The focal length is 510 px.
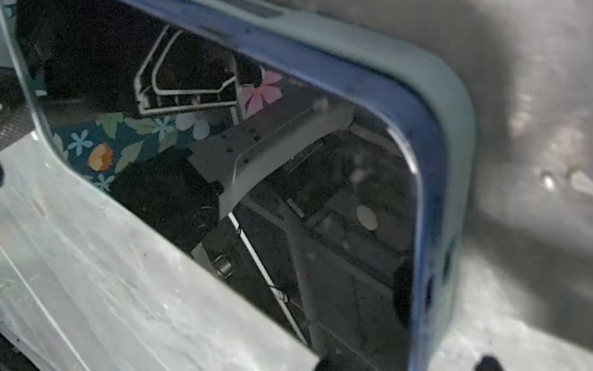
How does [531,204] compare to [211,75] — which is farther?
[211,75]

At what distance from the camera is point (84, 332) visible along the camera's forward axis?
0.30m

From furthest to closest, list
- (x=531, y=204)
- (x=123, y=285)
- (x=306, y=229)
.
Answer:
(x=123, y=285) → (x=306, y=229) → (x=531, y=204)

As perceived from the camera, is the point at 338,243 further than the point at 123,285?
No

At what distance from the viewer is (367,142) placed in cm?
9.2

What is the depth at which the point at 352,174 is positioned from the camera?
0.321ft

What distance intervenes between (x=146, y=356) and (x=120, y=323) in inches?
0.70

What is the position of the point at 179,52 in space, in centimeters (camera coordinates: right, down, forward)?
(-2.5, -2.8, 11.6)

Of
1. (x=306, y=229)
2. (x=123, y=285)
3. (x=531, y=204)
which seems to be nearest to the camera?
(x=531, y=204)

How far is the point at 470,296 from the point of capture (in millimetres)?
108

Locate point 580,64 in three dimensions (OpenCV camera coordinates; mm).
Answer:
(43, -17, 69)

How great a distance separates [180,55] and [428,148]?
63mm

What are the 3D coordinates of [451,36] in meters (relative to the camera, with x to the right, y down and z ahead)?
(0.027, -0.024, 0.082)

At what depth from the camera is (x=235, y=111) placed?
113 millimetres

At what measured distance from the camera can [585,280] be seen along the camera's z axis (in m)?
0.09

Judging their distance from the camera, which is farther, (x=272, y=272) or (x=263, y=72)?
(x=272, y=272)

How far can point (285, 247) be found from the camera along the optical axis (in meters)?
0.12

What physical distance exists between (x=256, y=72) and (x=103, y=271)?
16.5cm

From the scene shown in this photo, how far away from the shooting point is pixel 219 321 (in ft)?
0.64

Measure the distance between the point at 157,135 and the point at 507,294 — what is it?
89mm

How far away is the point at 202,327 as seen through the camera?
20.6 centimetres

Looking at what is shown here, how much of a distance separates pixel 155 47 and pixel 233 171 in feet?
0.10
